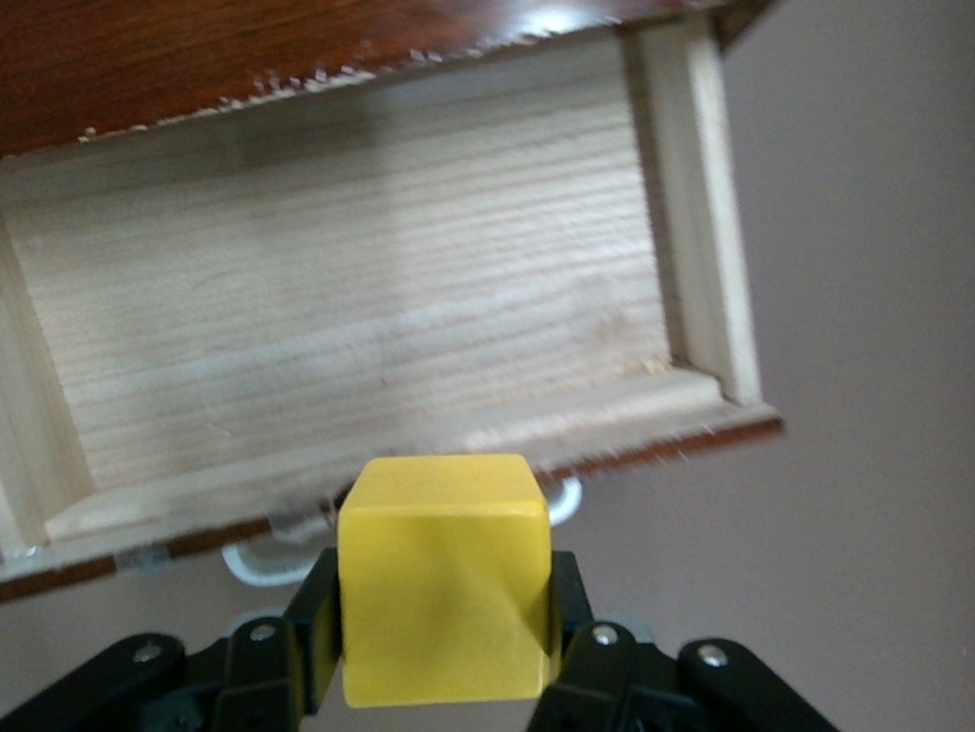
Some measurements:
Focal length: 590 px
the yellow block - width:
49 mm
